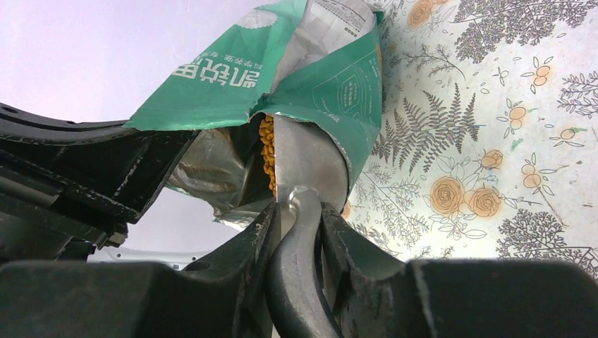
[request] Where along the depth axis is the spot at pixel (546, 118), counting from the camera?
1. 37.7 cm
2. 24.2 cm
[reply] 2.
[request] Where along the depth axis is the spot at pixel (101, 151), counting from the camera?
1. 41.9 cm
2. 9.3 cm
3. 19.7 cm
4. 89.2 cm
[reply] 3.
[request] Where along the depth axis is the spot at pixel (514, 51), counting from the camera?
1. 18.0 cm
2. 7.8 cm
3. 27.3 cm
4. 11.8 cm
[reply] 3.
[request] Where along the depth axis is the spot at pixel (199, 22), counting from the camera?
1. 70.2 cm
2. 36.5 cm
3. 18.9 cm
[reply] 1.
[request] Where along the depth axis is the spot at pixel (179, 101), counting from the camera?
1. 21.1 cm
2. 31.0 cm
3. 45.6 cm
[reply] 1.
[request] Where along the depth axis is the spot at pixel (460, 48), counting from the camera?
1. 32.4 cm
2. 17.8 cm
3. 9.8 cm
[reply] 1.
